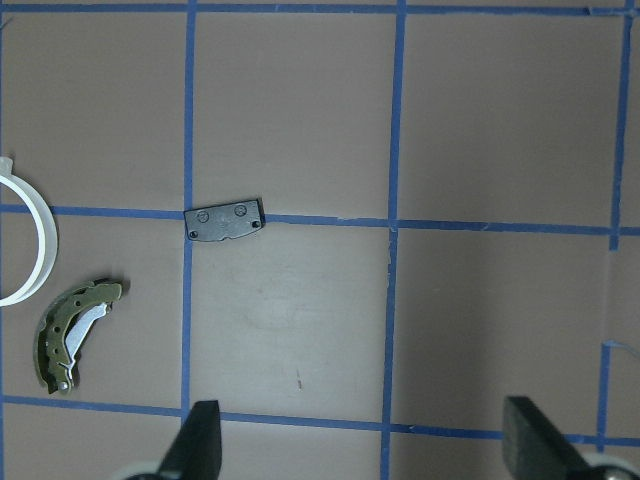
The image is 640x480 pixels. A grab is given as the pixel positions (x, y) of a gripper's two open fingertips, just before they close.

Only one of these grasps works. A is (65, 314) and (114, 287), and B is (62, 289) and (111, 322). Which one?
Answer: B

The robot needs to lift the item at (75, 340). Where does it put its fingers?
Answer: [[40, 307], [103, 338]]

